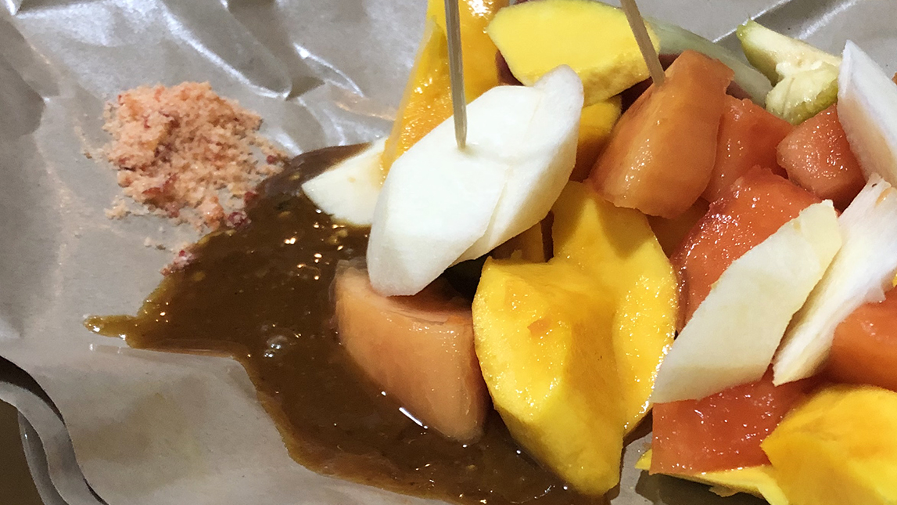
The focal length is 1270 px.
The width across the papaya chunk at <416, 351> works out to 2.8 cm.
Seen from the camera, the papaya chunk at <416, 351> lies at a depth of 28.6 cm.
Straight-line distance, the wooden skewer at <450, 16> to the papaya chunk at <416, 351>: 7.5 cm.
